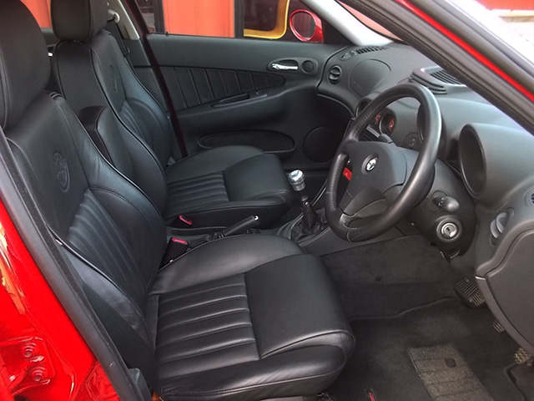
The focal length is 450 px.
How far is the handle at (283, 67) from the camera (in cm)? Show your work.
Edges: (270, 65), (298, 69)
Real span ~ 11.5 cm
Apparent span = sqrt((298 - 270)**2 + (69 - 65)**2) = 28 px
Distance = focal length * real span / apparent span = 450 * 11.5 / 28 = 184.8 cm
